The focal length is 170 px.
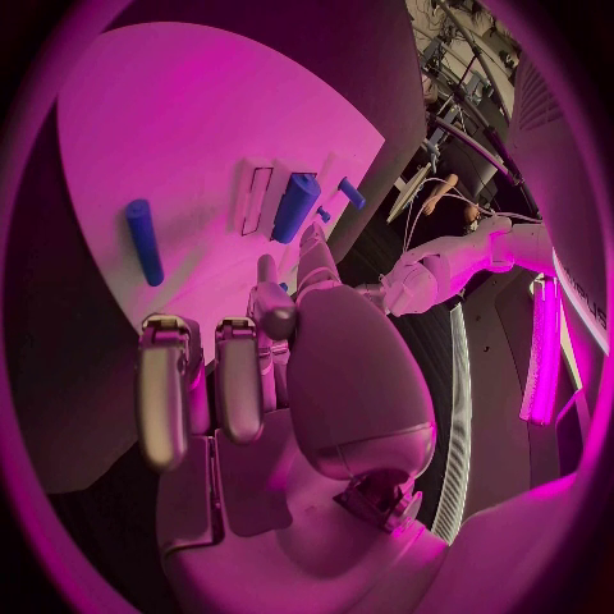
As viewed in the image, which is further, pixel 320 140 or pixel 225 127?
pixel 320 140

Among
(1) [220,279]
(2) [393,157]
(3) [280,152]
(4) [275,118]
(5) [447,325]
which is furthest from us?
(5) [447,325]

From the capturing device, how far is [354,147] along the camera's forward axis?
194 millimetres

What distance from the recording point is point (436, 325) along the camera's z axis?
1859 millimetres

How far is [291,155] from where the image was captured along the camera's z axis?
135mm

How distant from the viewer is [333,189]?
233mm

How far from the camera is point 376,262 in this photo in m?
1.702

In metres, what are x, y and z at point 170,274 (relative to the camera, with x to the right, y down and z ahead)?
(-0.110, -0.022, 0.120)

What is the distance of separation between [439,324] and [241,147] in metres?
2.691

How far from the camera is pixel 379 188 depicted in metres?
0.438

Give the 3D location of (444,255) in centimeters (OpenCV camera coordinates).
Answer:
(29.5, -8.5, 27.9)

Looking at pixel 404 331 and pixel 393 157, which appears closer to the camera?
pixel 393 157

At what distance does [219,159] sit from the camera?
0.091 metres

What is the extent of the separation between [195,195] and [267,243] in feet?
0.410

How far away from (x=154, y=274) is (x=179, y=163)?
0.061m

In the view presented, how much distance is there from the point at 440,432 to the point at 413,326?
2.937 ft

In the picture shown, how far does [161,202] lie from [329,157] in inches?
6.98

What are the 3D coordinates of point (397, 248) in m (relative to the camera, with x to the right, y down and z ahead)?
(1.285, -0.622, 2.071)

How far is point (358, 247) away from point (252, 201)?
165.5 centimetres

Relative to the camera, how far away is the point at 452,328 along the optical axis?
221.1 centimetres

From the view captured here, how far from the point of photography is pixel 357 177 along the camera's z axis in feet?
0.867

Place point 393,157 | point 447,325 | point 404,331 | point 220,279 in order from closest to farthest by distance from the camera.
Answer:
point 220,279, point 393,157, point 404,331, point 447,325
